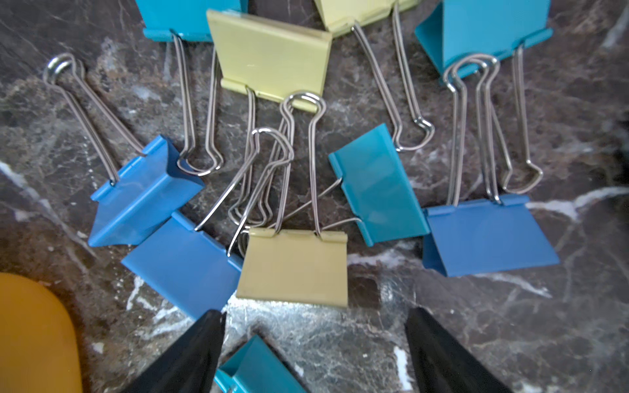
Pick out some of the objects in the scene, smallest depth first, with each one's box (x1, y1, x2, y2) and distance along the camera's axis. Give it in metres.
1. blue binder clip: [415, 0, 553, 78]; 0.098 m
2. yellow binder clip: [207, 10, 332, 112]; 0.098 m
3. blue binder clip: [43, 53, 204, 247]; 0.103 m
4. blue binder clip: [423, 54, 560, 276]; 0.106 m
5. yellow binder clip: [236, 93, 348, 307]; 0.106 m
6. blue binder clip: [329, 124, 430, 247]; 0.106 m
7. blue binder clip: [136, 0, 248, 42]; 0.108 m
8. teal binder clip: [136, 0, 248, 177]; 0.109 m
9. blue binder clip: [122, 128, 294, 319]; 0.111 m
10. blue binder clip: [214, 335, 306, 393]; 0.115 m

